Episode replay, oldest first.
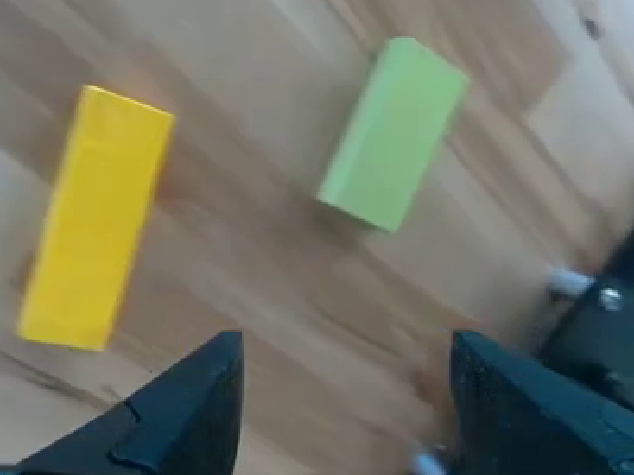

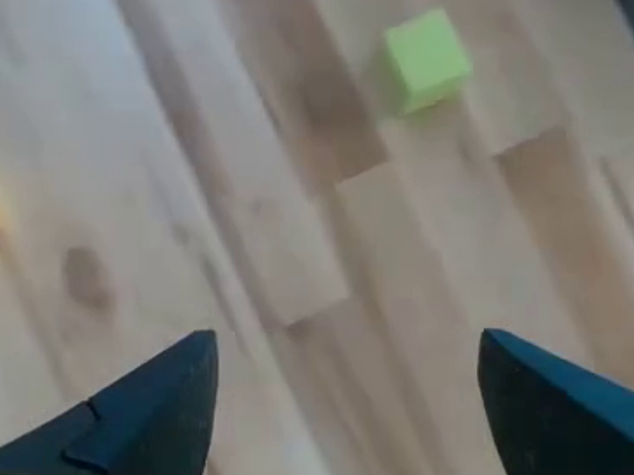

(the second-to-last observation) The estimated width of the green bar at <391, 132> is 32 mm.
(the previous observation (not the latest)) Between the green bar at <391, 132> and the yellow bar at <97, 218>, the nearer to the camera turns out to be the yellow bar.
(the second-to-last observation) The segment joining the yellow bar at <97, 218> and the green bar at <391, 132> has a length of 100 mm.
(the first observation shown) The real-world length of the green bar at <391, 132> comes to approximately 63 mm.
